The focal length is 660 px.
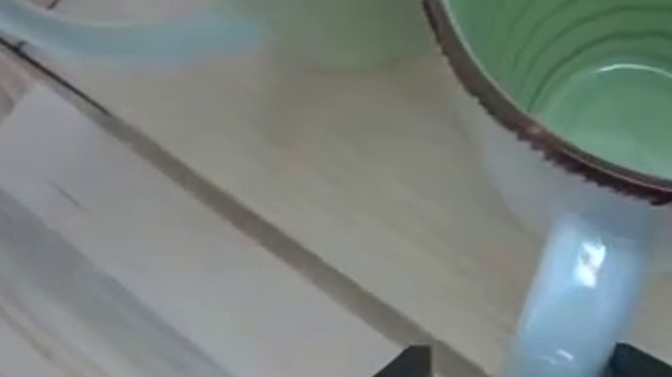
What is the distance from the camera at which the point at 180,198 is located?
0.271m

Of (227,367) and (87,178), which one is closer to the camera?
(227,367)

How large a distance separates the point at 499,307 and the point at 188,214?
132 mm

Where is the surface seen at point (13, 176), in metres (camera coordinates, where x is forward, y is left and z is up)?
(0.296, 0.130, 0.004)

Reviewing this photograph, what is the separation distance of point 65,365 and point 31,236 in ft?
0.182

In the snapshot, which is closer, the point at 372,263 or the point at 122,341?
the point at 372,263

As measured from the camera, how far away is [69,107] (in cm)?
29.9

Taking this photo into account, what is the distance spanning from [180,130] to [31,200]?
0.286 feet

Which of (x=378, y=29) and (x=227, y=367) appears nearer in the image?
(x=378, y=29)

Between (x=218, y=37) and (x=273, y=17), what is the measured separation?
0.076ft

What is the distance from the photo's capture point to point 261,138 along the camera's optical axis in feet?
0.771

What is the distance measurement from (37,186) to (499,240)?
195 millimetres

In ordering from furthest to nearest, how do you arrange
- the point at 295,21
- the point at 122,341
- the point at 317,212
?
the point at 122,341
the point at 317,212
the point at 295,21

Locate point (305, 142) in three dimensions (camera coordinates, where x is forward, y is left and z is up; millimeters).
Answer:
(230, 9, 15)

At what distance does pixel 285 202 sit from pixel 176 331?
7.1 centimetres

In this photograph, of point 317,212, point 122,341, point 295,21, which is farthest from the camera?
point 122,341

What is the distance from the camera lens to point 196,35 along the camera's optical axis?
20.3 centimetres

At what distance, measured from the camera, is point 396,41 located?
8.11 inches

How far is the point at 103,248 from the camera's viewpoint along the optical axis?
27.4 centimetres

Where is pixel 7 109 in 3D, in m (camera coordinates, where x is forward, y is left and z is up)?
(0.307, 0.136, 0.032)

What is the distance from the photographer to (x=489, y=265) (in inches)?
7.74

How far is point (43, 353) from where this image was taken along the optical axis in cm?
26.8

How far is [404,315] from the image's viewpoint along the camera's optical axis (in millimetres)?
202
